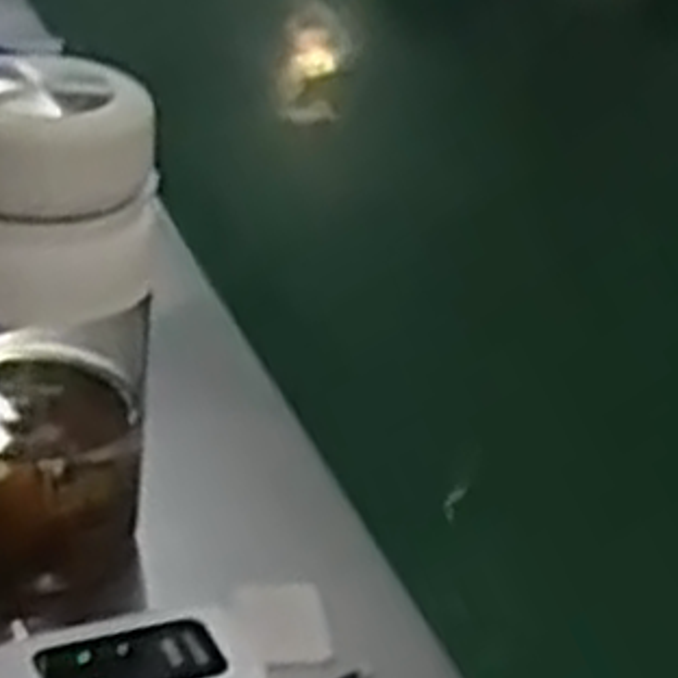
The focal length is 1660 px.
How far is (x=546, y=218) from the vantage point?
1884 millimetres

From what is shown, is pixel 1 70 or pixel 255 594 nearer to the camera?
pixel 1 70

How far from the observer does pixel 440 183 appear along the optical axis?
6.407 feet

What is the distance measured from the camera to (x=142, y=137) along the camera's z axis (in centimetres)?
62.7

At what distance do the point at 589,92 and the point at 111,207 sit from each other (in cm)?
133.8

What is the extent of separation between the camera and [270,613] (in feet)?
2.289

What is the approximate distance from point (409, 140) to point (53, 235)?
4.378 feet

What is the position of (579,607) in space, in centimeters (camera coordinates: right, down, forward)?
(10.2, 11.4, 71.4)

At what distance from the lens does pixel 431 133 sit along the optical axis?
1.916 metres

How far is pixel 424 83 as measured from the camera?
1.874 metres

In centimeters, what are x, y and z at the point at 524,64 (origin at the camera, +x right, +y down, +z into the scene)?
(21.0, -31.1, 186.4)

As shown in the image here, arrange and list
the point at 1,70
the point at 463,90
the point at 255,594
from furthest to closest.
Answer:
the point at 463,90 → the point at 255,594 → the point at 1,70

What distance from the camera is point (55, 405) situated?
732 mm

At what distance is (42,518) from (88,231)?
13.8cm

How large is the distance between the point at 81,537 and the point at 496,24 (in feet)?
4.080

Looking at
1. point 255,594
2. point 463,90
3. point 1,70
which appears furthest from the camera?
point 463,90

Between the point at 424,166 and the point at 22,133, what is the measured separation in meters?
1.364

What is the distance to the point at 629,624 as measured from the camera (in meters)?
0.718

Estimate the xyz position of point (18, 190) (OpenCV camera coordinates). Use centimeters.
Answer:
(-11.8, -5.5, 60.9)

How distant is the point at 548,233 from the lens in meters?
1.876

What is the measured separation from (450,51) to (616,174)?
23.1 cm
